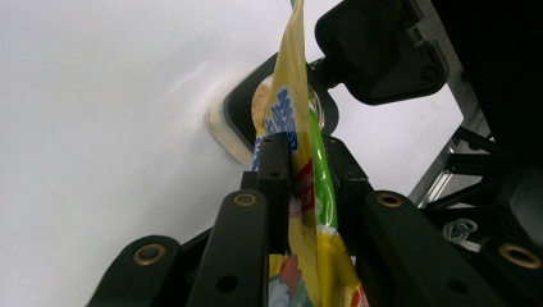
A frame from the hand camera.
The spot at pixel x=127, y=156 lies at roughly 23.0 cm from the camera.
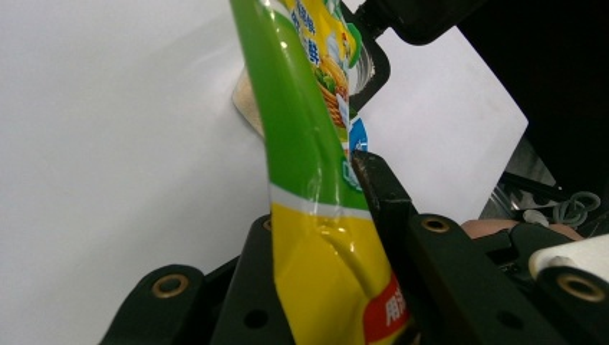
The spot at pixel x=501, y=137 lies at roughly 37.0 cm from the camera.
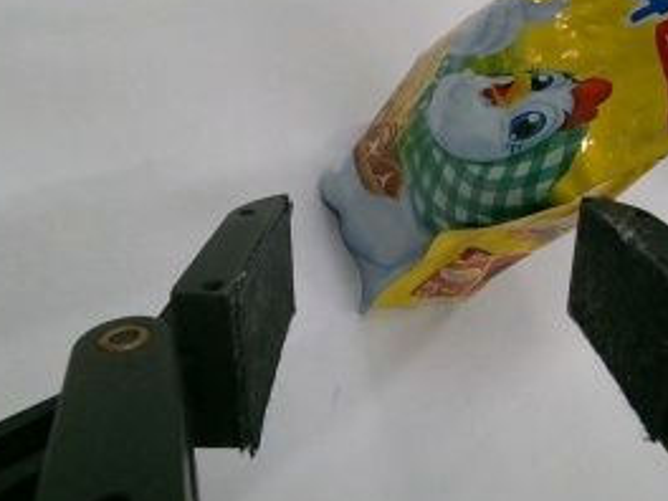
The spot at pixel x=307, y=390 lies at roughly 17.0 cm from the camera.
